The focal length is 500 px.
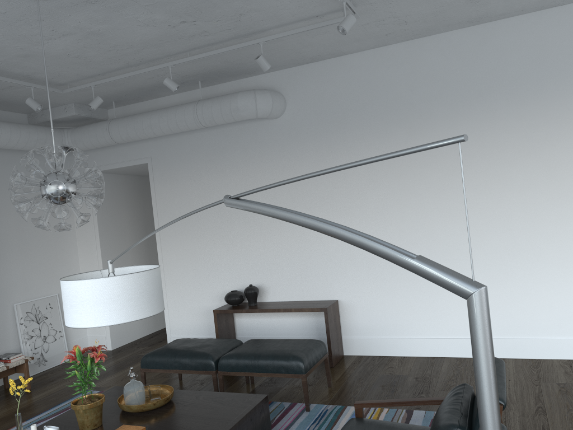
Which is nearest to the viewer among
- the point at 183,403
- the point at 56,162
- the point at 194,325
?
the point at 56,162

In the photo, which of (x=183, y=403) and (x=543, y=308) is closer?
(x=183, y=403)

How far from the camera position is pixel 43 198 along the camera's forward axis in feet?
9.59

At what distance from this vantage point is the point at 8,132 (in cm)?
554

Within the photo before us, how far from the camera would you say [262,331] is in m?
5.85

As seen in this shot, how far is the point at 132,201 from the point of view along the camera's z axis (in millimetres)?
7450

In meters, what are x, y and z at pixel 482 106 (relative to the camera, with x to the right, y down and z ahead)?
(1.89, -1.04, 4.78)

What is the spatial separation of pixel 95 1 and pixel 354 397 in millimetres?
3667

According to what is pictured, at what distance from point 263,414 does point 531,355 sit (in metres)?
2.84

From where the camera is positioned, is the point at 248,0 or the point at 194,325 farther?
the point at 194,325

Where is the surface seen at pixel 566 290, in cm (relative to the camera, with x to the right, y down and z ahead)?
(258, 70, 459)

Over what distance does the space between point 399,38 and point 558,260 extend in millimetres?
2598

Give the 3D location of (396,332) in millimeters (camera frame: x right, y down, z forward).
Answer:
(1158, 1234, 5225)

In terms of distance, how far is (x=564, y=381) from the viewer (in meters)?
4.11

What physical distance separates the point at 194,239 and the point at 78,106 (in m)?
2.18

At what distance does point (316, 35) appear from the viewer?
4.57 metres

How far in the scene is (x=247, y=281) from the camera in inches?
232

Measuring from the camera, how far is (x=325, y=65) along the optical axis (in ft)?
17.6

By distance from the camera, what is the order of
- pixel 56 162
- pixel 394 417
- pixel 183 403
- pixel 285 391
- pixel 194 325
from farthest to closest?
1. pixel 194 325
2. pixel 285 391
3. pixel 394 417
4. pixel 183 403
5. pixel 56 162

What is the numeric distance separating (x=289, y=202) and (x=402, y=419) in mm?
2665

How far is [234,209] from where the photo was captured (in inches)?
233

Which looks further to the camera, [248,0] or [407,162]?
[407,162]

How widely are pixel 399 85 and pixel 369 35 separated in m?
0.63
